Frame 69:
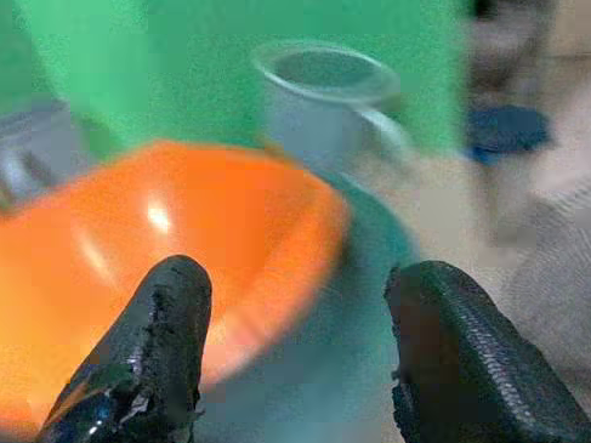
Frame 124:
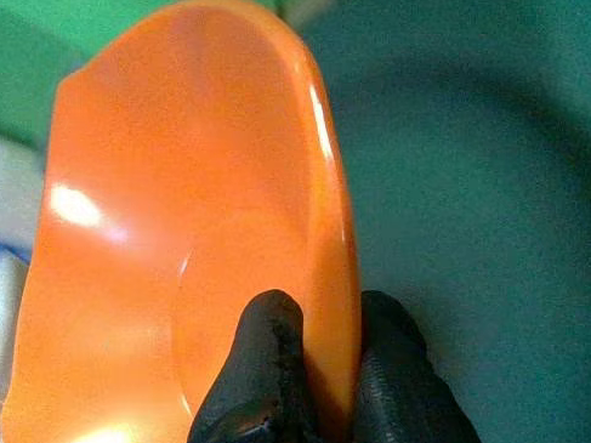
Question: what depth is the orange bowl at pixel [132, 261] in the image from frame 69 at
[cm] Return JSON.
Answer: {"value_cm": 28.8}

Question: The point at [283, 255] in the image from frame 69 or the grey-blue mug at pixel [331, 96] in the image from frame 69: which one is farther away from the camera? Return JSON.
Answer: {"value": "grey-blue mug at pixel [331, 96] in the image from frame 69"}

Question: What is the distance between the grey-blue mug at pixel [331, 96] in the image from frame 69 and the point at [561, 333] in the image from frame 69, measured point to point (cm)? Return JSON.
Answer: {"value_cm": 62.9}

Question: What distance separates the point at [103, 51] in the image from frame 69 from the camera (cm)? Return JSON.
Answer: {"value_cm": 39.7}

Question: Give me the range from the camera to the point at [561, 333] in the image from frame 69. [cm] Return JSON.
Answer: {"value_cm": 73.8}

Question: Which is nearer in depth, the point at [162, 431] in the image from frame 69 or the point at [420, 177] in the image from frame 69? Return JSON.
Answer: {"value": "point at [162, 431] in the image from frame 69"}

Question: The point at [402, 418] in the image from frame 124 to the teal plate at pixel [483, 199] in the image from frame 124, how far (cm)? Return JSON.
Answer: {"value_cm": 9.1}

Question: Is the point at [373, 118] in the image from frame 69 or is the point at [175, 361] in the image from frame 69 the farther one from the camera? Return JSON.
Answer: {"value": "point at [373, 118] in the image from frame 69"}

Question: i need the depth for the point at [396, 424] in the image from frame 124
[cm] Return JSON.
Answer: {"value_cm": 6.2}

